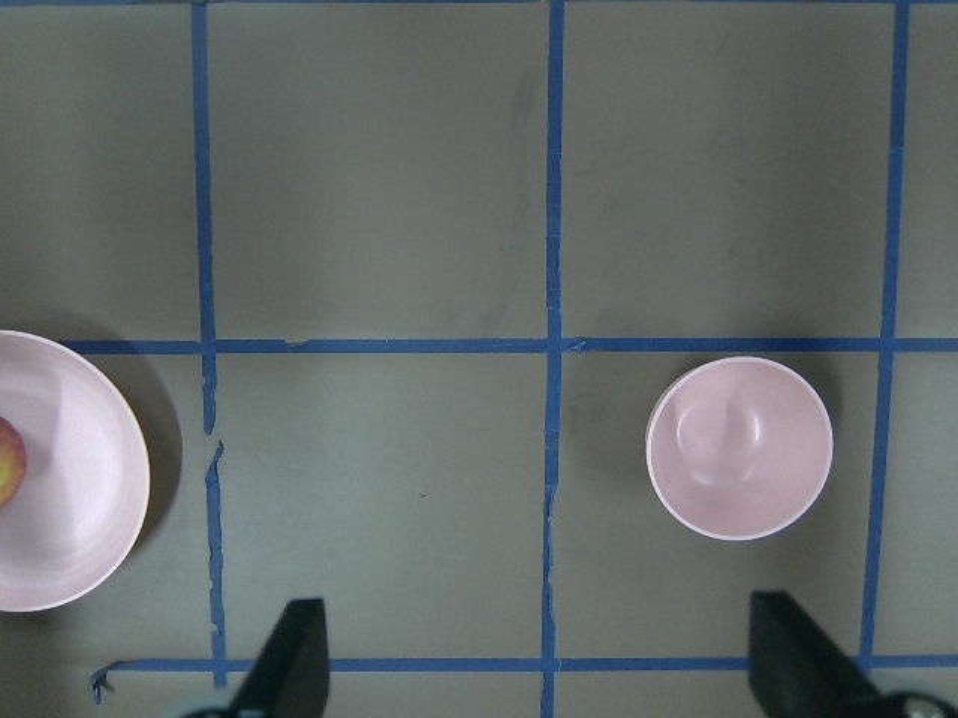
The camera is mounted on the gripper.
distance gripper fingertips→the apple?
roughly 0.443 metres
